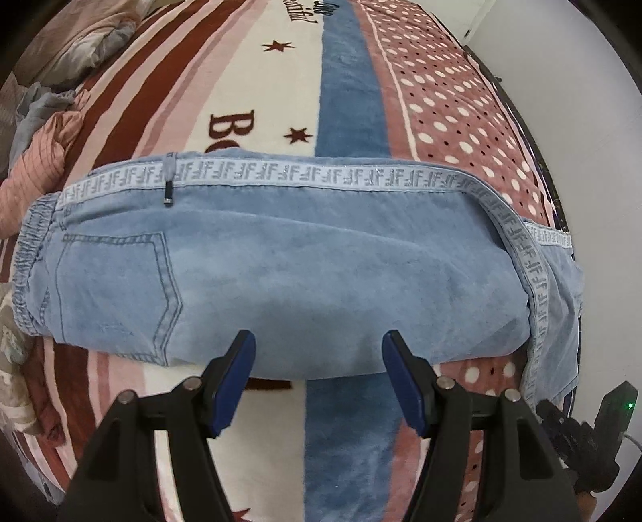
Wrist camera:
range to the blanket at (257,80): 239 mm
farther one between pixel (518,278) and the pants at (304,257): Pixel (518,278)
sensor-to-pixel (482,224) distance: 206 mm
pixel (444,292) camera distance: 155 mm
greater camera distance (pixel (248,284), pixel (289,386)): Pixel (289,386)
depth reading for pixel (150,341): 124 mm
